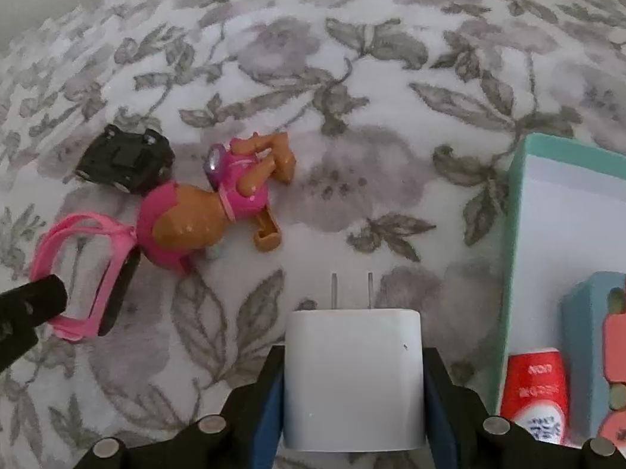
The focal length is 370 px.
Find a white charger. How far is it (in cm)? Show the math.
Position in the image: (351, 365)
Opposite edges: (284, 381), (422, 379)
Apparent size = sqrt((422 - 284)**2 + (381 - 379)**2) = 138 px
Physical size ~ 3.8 cm
Depth = focal length * physical size / apparent size = 370 * 3.8 / 138 = 10.2 cm
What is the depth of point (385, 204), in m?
0.164
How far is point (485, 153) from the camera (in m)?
0.167
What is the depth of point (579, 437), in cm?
10.5
